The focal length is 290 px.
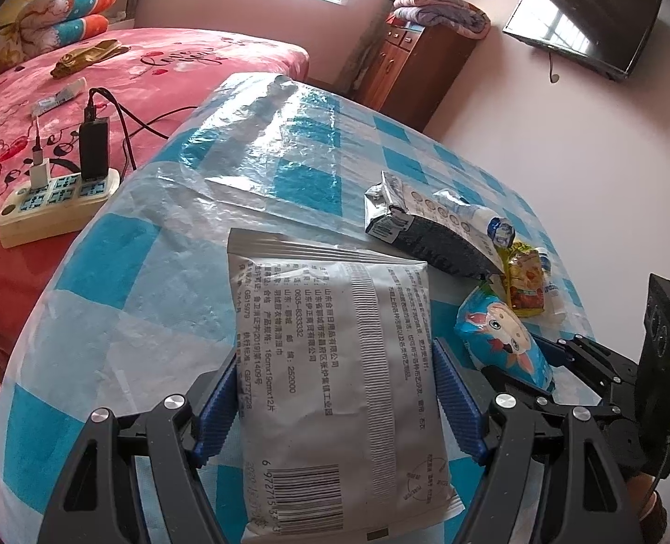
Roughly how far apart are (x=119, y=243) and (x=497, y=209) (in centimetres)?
45.0

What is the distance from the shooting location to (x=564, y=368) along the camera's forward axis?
0.219m

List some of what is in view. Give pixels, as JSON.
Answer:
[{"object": "power strip", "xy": [56, 204]}]

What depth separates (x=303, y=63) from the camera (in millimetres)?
1159

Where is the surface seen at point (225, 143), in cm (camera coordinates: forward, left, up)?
(20.2, 8.9, 10.3)

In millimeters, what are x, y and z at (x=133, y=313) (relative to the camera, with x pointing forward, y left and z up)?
(107, 93, -19)

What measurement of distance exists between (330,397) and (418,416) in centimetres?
3.6

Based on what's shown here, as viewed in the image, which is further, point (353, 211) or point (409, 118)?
point (409, 118)

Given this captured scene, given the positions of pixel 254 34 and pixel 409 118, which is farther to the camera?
pixel 254 34

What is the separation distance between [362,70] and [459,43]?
1180 millimetres

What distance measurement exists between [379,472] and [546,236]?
554 mm

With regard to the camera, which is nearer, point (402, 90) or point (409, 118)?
point (402, 90)

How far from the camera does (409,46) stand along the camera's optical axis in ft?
3.862

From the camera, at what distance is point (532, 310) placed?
0.237 meters

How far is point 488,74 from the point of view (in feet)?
3.230

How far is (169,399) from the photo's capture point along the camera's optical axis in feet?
0.229

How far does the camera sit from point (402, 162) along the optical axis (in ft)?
1.059

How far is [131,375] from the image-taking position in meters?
0.092
